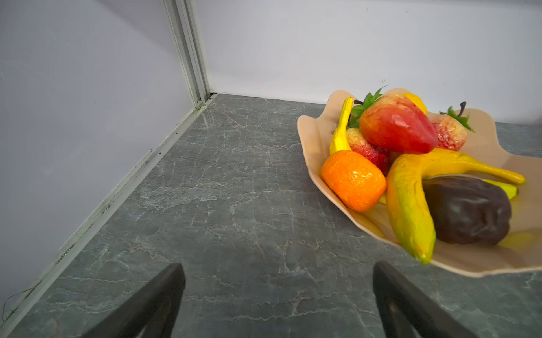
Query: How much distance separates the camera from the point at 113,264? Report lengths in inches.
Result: 7.3 in
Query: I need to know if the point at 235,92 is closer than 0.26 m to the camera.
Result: no
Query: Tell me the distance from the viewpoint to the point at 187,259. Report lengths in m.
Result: 0.188 m
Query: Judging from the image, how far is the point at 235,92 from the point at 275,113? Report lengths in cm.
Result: 14.7 cm
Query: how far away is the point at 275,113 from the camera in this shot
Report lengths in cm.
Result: 37.6 cm
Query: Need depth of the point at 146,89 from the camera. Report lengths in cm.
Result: 33.2 cm
